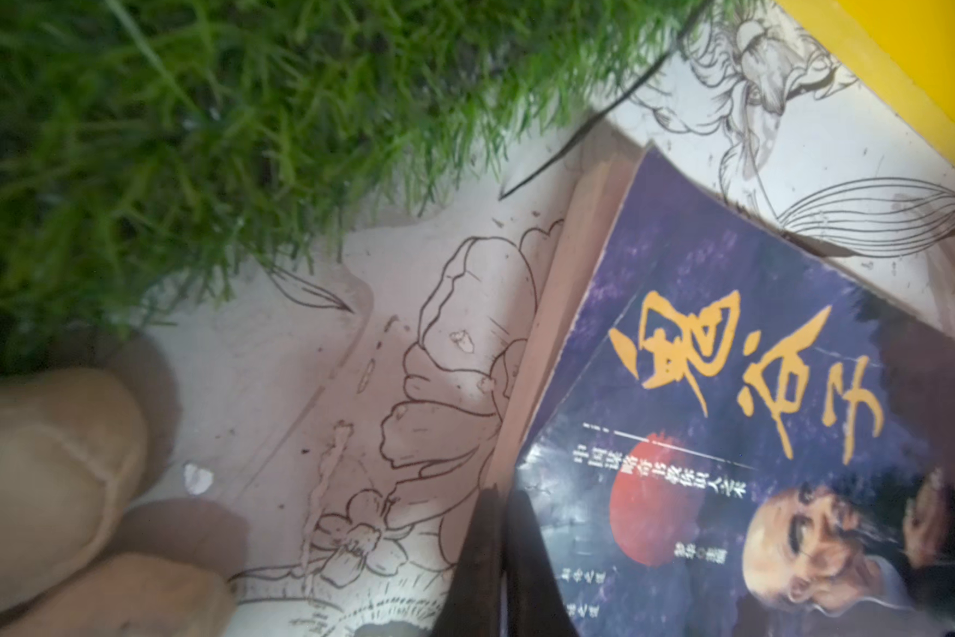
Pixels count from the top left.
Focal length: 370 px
Q: how far in front of the tool tip is the cover at (x=754, y=466), along the approach
[centimeters]
A: 2.6
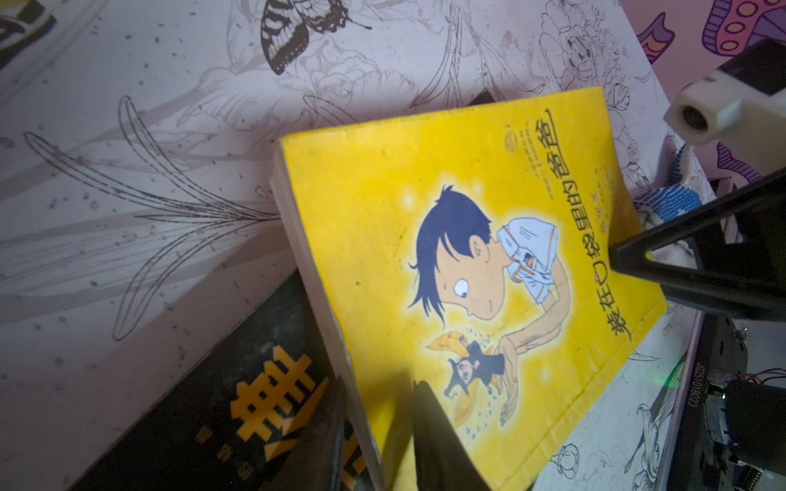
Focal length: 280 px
Q: how far in front of the tool tip is the book at (x=454, y=217), along the approach
[centimeters]
A: 3.9
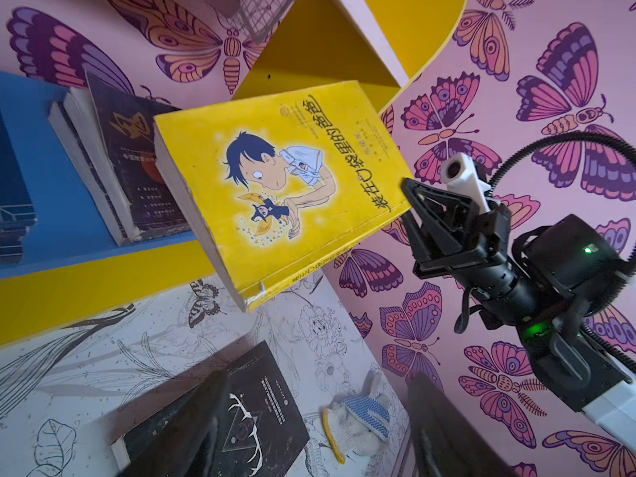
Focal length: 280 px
Q: how far in front of the tool tip is the cover at (x=127, y=112), along the approach
[centimeters]
A: 25.0
